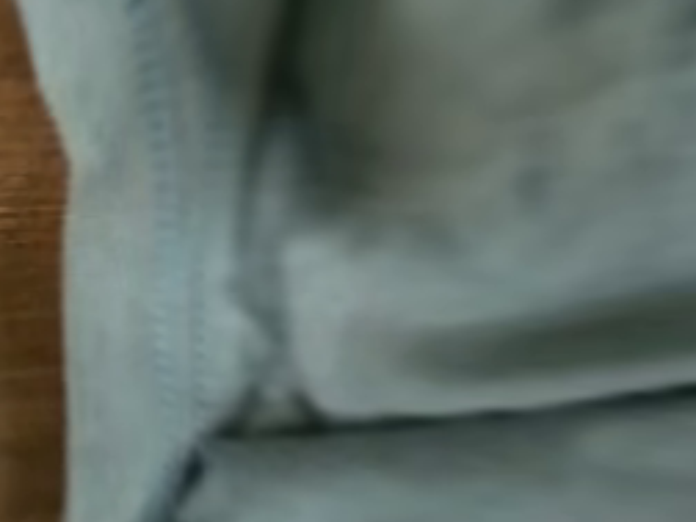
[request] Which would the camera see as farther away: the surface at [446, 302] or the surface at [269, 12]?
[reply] The surface at [446, 302].
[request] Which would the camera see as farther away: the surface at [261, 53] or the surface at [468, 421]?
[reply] The surface at [468, 421].
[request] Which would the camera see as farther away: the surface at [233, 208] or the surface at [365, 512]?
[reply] The surface at [365, 512].
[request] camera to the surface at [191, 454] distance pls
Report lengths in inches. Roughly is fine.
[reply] About 5 inches.
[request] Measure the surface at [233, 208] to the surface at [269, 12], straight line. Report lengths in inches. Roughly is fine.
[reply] About 1 inch.
